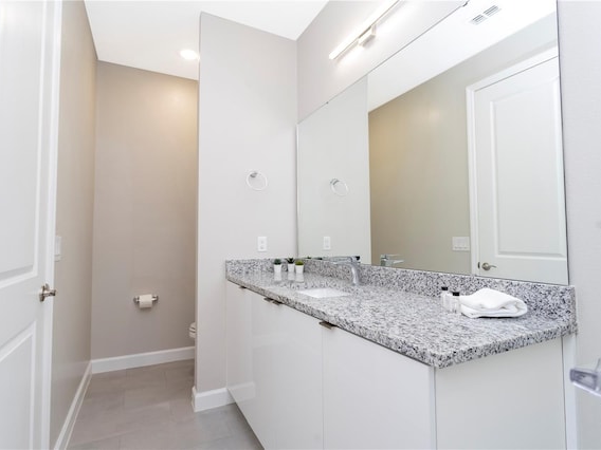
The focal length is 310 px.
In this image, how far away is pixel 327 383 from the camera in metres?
1.08

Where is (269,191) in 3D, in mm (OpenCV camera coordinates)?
(-244, -259, 2416)

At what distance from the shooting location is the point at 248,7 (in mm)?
2181

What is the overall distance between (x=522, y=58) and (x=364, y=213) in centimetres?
101

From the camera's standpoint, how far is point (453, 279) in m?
1.33

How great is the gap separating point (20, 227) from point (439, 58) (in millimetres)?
1849

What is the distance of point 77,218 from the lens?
206cm

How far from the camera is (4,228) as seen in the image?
96 centimetres

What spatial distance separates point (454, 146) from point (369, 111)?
60 cm

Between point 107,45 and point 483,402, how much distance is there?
3.36 metres

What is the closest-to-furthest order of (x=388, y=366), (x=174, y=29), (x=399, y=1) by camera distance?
(x=388, y=366) → (x=399, y=1) → (x=174, y=29)

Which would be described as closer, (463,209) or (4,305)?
(4,305)

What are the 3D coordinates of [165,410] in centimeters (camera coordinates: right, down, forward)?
(-91, 125, 209)

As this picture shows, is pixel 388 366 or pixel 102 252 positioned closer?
pixel 388 366

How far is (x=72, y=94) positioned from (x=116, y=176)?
1.14m

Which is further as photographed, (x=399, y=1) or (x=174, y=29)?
(x=174, y=29)

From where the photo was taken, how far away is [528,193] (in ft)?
3.71

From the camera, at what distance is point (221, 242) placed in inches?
87.4

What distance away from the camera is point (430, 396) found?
2.37ft

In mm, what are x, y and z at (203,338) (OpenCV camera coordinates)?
(-671, 786, 2143)

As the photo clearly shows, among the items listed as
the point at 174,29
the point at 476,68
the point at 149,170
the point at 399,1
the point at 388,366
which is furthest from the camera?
the point at 149,170

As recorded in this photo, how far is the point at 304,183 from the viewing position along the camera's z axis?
2.45m

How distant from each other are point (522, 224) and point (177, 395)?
2417 millimetres
